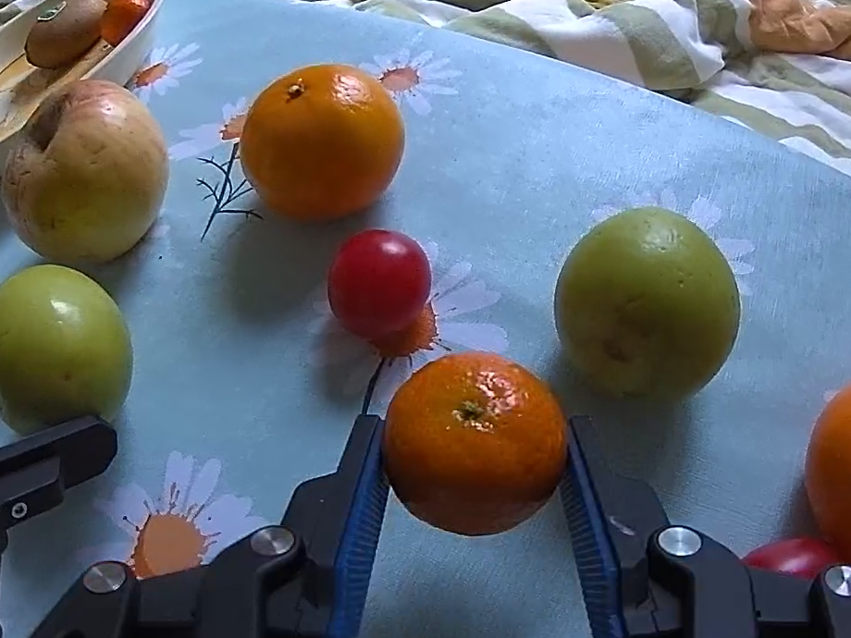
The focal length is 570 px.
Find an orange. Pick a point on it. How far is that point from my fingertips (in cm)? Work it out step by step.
Where the fingertips would meet: at (473, 448), depth ≈ 12.9 cm
Orange: at (475, 429), depth ≈ 9.7 cm
Forward = object depth − fingertip depth = 9.7 − 12.9 = -3.2 cm
Right of the fingertips ≈ 0.0 cm
Down from the fingertips ≈ -1.3 cm
Distance = √(forward² + right² + down²) = √((-3.2)² + 0.0² + (-1.3)²) = 3.5 cm
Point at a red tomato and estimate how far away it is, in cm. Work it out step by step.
Pixel: (383, 271)
Edges: (379, 229), (379, 337)
Apparent span = 337 − 229 = 108 px
Real span ≈ 3.2 cm
Depth = focal length × real span ÷ apparent span = 570 × 3.2 ÷ 108 = 16.9 cm
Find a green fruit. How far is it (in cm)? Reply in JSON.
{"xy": [645, 291], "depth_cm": 13.3}
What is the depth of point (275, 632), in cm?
6.2
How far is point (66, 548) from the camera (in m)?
0.133
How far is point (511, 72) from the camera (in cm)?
25.1
